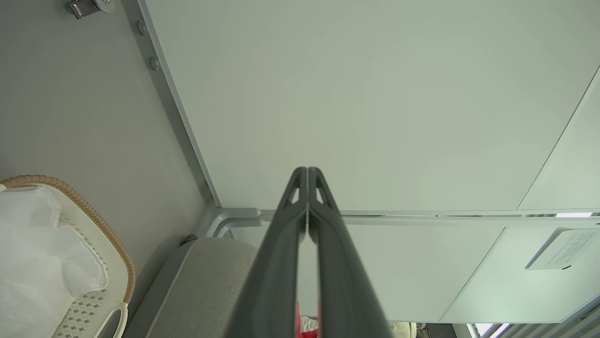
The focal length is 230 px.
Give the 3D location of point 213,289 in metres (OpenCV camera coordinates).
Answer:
(-0.217, 0.324, 0.563)

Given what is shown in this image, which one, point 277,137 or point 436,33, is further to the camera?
point 277,137

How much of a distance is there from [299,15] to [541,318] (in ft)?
6.894

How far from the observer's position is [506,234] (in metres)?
0.875

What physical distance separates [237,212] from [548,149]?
1.079 metres

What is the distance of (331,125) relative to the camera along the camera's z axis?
68.7 cm

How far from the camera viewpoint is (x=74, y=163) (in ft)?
1.471

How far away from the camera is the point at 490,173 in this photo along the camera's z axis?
734 millimetres

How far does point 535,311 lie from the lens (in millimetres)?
1239

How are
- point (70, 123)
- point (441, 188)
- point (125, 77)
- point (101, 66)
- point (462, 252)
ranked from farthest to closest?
point (462, 252) > point (441, 188) > point (125, 77) > point (101, 66) > point (70, 123)

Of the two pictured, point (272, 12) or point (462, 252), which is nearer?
point (272, 12)

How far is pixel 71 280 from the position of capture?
38.1 cm

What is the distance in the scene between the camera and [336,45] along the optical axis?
0.558 meters

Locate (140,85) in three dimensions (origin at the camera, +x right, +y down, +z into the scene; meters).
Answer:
(-0.447, -0.211, 0.625)

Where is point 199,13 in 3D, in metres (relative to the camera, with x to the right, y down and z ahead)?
(-0.243, -0.354, 0.541)

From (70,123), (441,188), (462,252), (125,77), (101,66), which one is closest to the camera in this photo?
(70,123)

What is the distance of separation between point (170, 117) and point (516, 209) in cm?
127.9

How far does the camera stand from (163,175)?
0.714 m

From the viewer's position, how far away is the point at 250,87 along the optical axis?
639 mm

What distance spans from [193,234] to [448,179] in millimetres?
945

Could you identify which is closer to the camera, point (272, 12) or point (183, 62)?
point (272, 12)

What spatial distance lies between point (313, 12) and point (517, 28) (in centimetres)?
46.6

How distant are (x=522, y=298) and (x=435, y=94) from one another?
4.481ft
